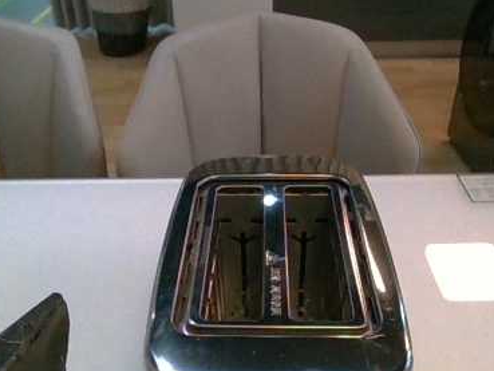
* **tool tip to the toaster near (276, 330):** 19.9 cm.
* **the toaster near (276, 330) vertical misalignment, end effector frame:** Down by 14.0 cm.
